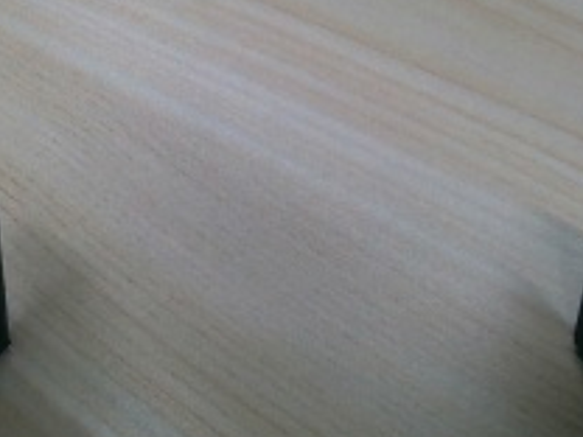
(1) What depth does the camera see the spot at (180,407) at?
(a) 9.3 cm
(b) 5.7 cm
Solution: (a)
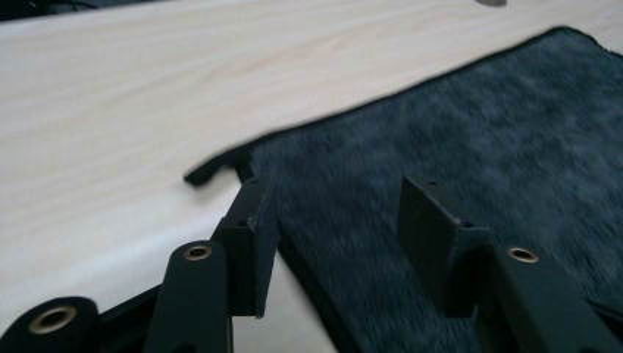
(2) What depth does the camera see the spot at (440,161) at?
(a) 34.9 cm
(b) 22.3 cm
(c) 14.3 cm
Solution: (b)
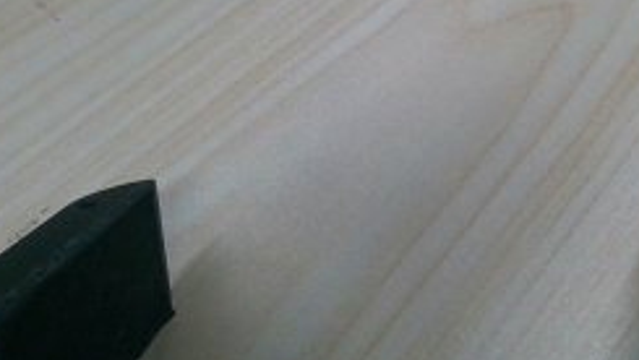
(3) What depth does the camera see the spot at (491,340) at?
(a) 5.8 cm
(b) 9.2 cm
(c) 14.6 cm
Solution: (b)
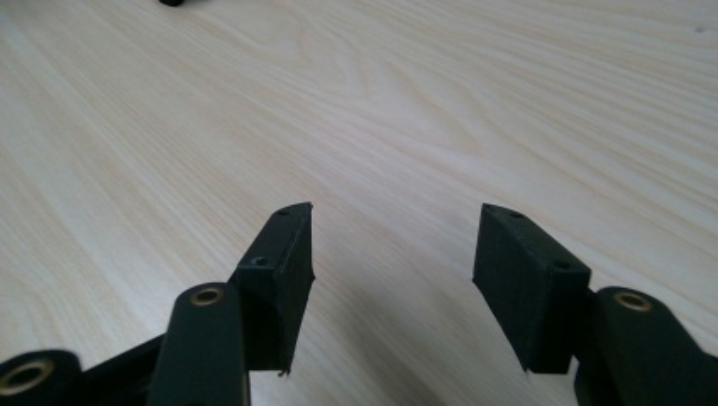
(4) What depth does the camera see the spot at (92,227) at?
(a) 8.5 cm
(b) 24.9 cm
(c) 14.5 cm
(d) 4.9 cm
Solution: (c)
